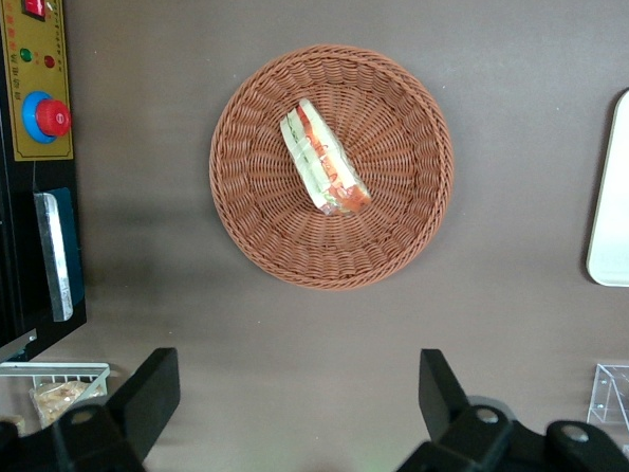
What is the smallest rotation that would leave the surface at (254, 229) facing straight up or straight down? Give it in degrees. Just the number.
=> 57
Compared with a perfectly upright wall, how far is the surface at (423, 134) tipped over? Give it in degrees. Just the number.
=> 29
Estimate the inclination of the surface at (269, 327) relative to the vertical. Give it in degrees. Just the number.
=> 90
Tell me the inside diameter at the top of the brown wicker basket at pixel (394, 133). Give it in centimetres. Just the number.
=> 27.3
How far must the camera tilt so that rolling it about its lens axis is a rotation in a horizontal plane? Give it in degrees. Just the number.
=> 15
